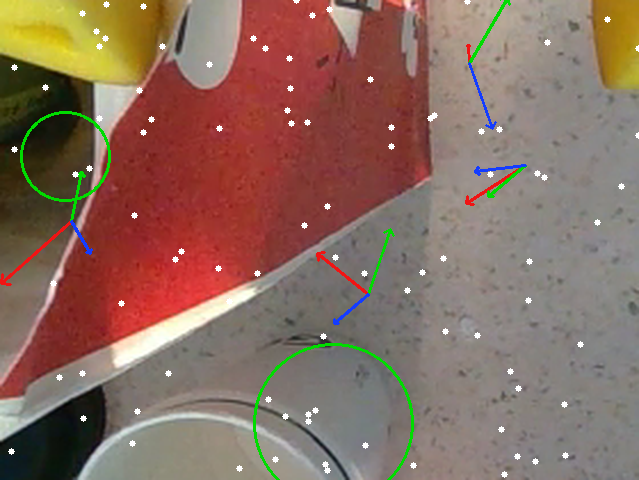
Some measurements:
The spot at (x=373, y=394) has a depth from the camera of 324 millimeters.
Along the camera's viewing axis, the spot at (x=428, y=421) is 359 millimeters out.
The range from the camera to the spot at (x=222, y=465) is 336 millimeters.
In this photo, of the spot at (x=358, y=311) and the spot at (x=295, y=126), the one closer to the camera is the spot at (x=295, y=126).
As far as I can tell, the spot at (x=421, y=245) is 347 millimeters from the camera.
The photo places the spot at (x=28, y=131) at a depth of 322 millimeters.
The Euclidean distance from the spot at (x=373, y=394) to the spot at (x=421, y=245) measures 62 millimeters.
